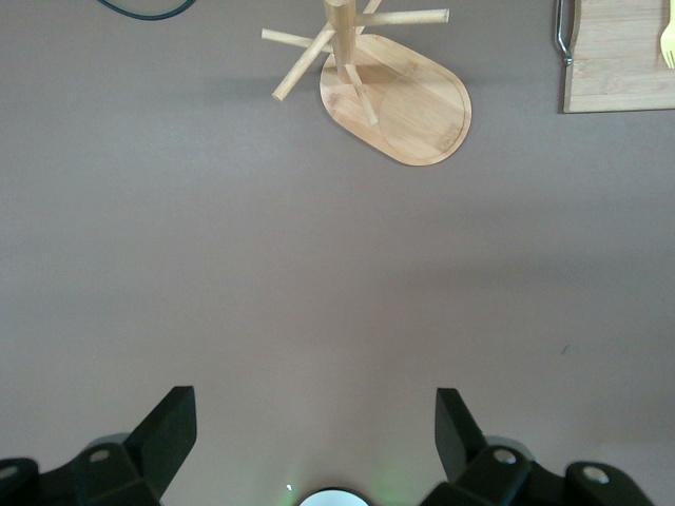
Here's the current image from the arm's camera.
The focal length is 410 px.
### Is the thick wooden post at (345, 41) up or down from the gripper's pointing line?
up

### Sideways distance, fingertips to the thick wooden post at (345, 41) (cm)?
1.4 centimetres to the right

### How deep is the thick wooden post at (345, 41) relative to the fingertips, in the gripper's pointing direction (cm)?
23.1 centimetres

